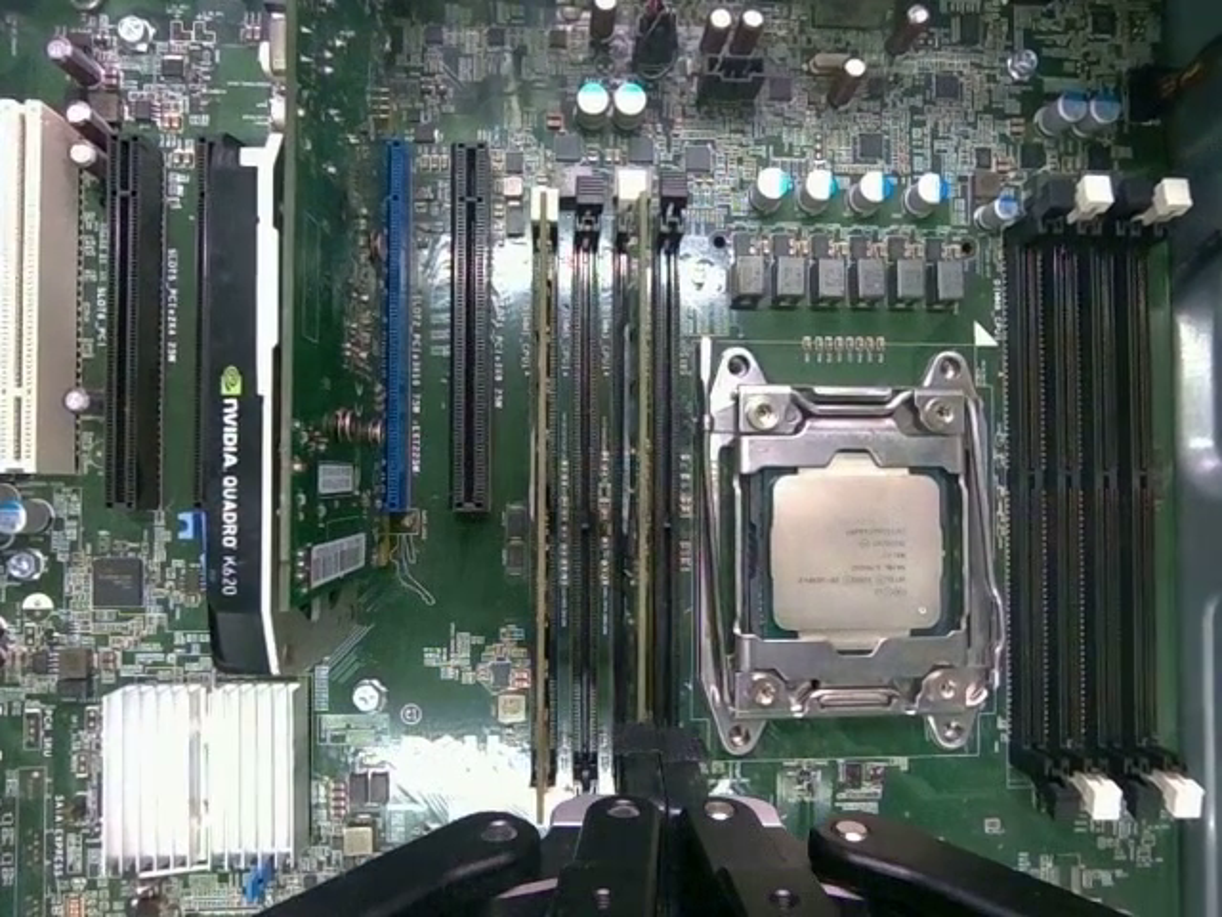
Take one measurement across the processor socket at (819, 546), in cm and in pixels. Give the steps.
Real span ≈ 7.7 cm
Edge pixels: (695, 546), (991, 546)
Span in the image = 991 - 695 = 296 px
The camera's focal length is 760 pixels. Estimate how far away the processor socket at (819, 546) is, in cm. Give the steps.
Depth = focal length * real span / span in the image = 760 * 7.7 / 296 = 19.8 cm
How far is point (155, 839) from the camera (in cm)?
17.5
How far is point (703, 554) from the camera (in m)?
0.191
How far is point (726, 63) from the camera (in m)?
0.186
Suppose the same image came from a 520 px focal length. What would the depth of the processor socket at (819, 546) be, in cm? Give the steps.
Depth = focal length * real span / span in the image = 520 * 7.7 / 296 = 13.5 cm
